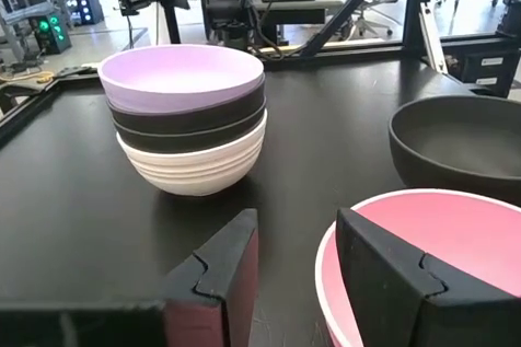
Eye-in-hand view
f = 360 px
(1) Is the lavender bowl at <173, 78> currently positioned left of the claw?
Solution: yes
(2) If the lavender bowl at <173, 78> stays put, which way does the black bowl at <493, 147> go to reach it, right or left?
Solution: left
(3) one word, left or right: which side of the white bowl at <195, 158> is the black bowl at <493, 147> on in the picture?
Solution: right
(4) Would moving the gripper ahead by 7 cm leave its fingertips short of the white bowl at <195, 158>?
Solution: yes
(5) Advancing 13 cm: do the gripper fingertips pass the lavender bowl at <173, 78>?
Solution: no
